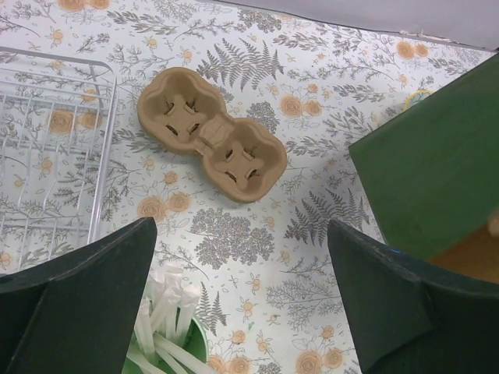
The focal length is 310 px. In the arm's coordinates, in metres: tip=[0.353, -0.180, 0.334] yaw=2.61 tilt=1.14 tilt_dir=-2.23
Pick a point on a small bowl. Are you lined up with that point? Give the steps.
Small bowl: pixel (196, 342)
Where the gripper would land if it went straight down: (186, 251)
Gap right in the image ~ 0.004 m
Gap up in the image ~ -0.093 m
Image right, in the arm's axes = (cos(yaw), sin(yaw)) = (cos(2.61), sin(2.61)) = (-0.862, 0.507)
Image up, in the arm's axes = (-sin(yaw), cos(yaw)) = (-0.507, -0.862)
Move = gap right * image right + gap up * image up = 0.004 * (-0.862, 0.507) + (-0.093) * (-0.507, -0.862) = (0.044, 0.082) m
Goal = tip + move = (0.353, -0.180) + (0.044, 0.082) = (0.397, -0.098) m
Length of the move = sqrt(0.044**2 + 0.082**2) = 0.093 m
Lined up (within 0.02 m)? 0.093 >= 0.02, so no
